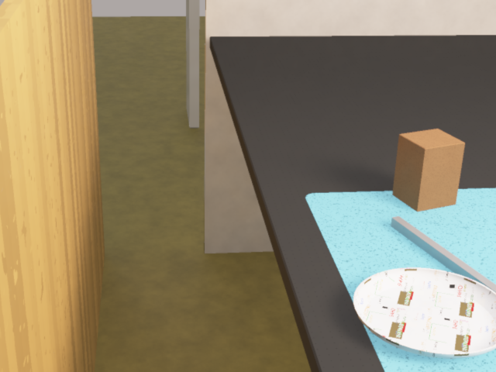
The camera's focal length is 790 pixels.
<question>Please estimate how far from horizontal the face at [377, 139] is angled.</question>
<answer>approx. 0°</answer>
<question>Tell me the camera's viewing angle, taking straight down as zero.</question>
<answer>approx. 66°</answer>
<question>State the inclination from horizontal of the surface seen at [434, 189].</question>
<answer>approx. 90°</answer>
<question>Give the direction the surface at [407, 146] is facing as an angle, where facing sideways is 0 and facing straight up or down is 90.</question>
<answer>approx. 0°</answer>
